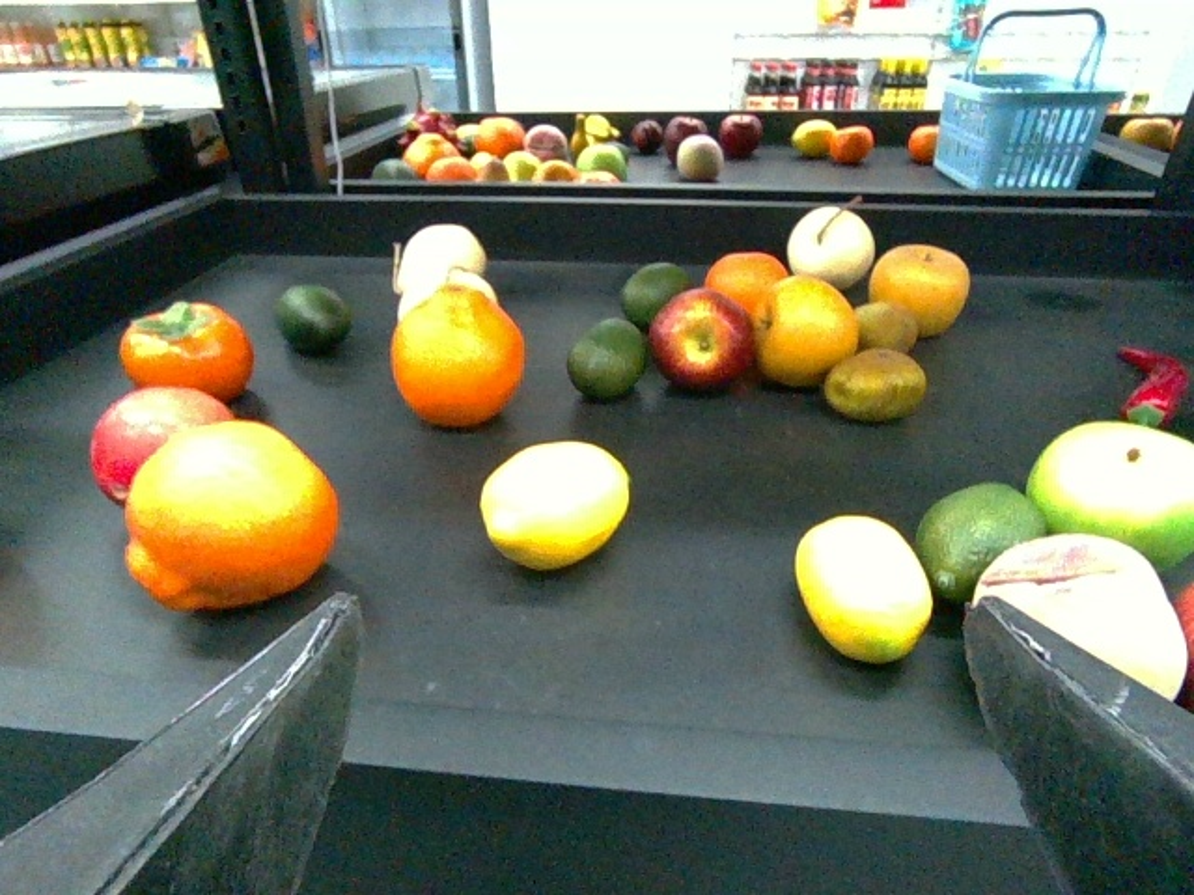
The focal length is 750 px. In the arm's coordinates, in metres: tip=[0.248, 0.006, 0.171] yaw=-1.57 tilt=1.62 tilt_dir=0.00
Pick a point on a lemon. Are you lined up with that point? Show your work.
Lemon: pixel (556, 498)
Where the gripper would land if lowered vertically: below the image
Error right in the image: about -0.034 m
Error up in the image: about 0.270 m
Image right, in the arm's axes = (cos(yaw), sin(yaw)) = (cos(-1.57), sin(-1.57)) = (0.001, -1.000)
Image up, in the arm's axes = (-sin(yaw), cos(yaw)) = (1.000, 0.001)
Move = error right * image right + error up * image up = -0.034 * (0.001, -1.000) + 0.270 * (1.000, 0.001) = (0.270, 0.034) m
Goal = tip + move = (0.248, 0.006) + (0.270, 0.034) = (0.518, 0.040) m
Length of the move = sqrt(0.270^2 + 0.034^2) = 0.272 m
Lined up (within 0.02 m)? 0.272 >= 0.02, so no
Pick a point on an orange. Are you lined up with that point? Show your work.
Orange: pixel (230, 511)
Where the gripper would land if lowered vertically: below the image
Error right in the image: about -0.186 m
Error up in the image: about 0.221 m
Image right, in the arm's axes = (cos(yaw), sin(yaw)) = (cos(-1.57), sin(-1.57)) = (0.001, -1.000)
Image up, in the arm's axes = (-sin(yaw), cos(yaw)) = (1.000, 0.001)
Move = error right * image right + error up * image up = -0.186 * (0.001, -1.000) + 0.221 * (1.000, 0.001) = (0.221, 0.186) m
Goal = tip + move = (0.248, 0.006) + (0.221, 0.186) = (0.469, 0.192) m
Length of the move = sqrt(0.221^2 + 0.186^2) = 0.289 m
Lined up (within 0.02 m)? 0.289 >= 0.02, so no
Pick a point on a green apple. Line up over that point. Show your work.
Green apple: pixel (1112, 480)
Where the gripper would land if lowered vertically: below the image
Error right in the image: about 0.252 m
Error up in the image: about 0.249 m
Image right, in the arm's axes = (cos(yaw), sin(yaw)) = (cos(-1.57), sin(-1.57)) = (0.001, -1.000)
Image up, in the arm's axes = (-sin(yaw), cos(yaw)) = (1.000, 0.001)
Move = error right * image right + error up * image up = 0.252 * (0.001, -1.000) + 0.249 * (1.000, 0.001) = (0.249, -0.252) m
Goal = tip + move = (0.248, 0.006) + (0.249, -0.252) = (0.497, -0.246) m
Length of the move = sqrt(0.249^2 + (-0.252)^2) = 0.354 m
Already lined up (within 0.02 m)? 0.354 >= 0.02, so no
